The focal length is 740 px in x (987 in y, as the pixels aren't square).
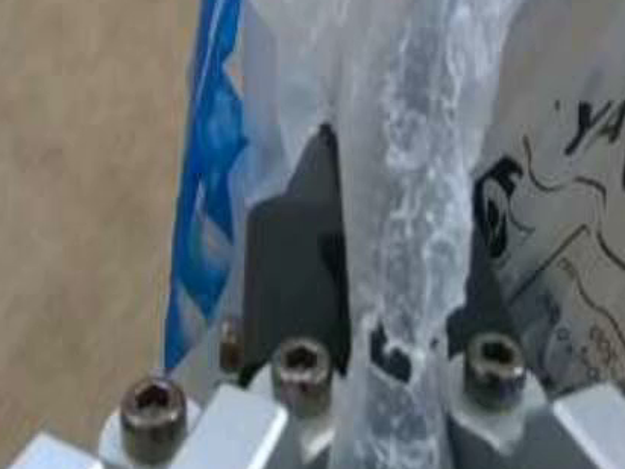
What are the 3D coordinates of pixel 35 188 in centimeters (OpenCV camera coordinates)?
(-16.5, -2.1, 43.4)

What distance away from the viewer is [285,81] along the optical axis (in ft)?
0.476

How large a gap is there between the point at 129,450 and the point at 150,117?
389mm

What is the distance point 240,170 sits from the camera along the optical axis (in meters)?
0.175

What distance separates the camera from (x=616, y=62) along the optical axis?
0.225 meters

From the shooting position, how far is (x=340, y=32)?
0.414 ft

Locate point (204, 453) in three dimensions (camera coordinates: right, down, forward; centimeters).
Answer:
(-1.2, 1.9, 8.5)

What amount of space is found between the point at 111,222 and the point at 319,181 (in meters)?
0.333

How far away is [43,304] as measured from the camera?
0.418 meters

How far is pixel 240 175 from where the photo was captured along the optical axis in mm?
175

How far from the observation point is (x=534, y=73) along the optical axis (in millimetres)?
239

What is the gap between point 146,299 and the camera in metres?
0.435

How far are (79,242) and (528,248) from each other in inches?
10.64

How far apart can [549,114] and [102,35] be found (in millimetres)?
324

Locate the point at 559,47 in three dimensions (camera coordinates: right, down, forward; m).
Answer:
(0.077, -0.044, 0.232)

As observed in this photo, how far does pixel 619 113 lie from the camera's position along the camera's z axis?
231mm

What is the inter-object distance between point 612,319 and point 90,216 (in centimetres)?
29.9

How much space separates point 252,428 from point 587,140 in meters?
0.185
